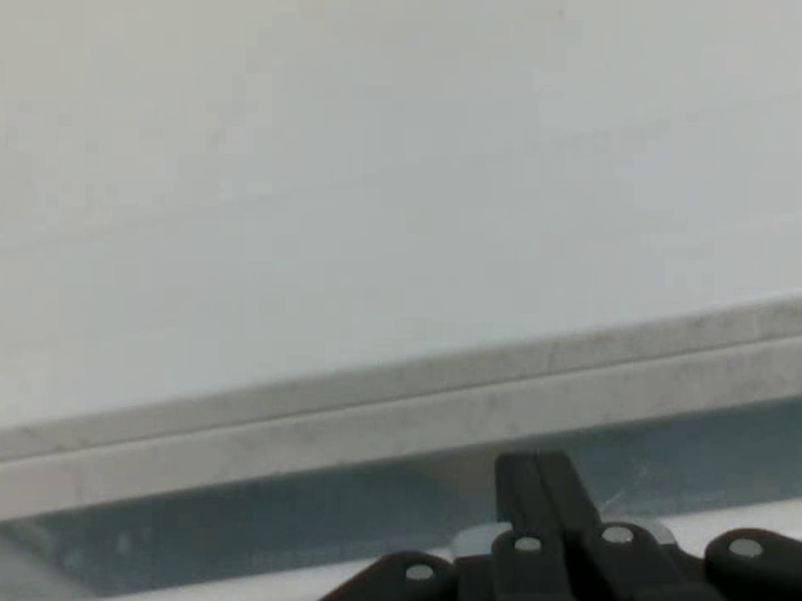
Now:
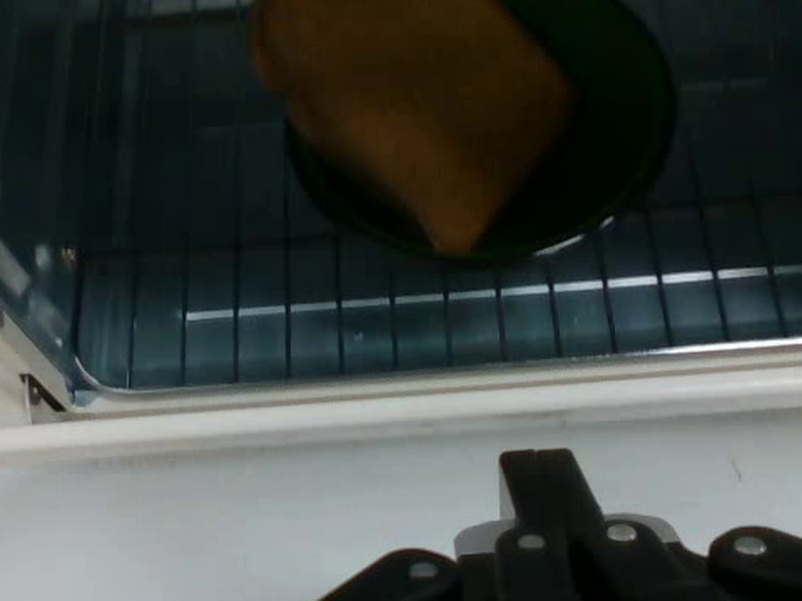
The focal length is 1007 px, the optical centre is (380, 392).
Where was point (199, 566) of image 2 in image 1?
out of view
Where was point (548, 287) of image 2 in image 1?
hidden
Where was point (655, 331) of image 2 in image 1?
hidden
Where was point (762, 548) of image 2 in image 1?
on the gripper
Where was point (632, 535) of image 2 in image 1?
on the gripper
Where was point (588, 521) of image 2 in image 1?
on the gripper
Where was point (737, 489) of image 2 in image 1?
out of view
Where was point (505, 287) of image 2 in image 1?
hidden
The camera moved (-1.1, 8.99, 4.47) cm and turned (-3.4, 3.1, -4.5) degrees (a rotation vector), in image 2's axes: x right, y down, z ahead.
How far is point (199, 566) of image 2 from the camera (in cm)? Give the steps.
Match in image 1: out of view, so can't triangulate
Depth by eye ~ 44.7 cm
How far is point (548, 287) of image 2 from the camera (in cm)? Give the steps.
Match in image 1: hidden, so can't triangulate
Depth by eye ~ 45.0 cm
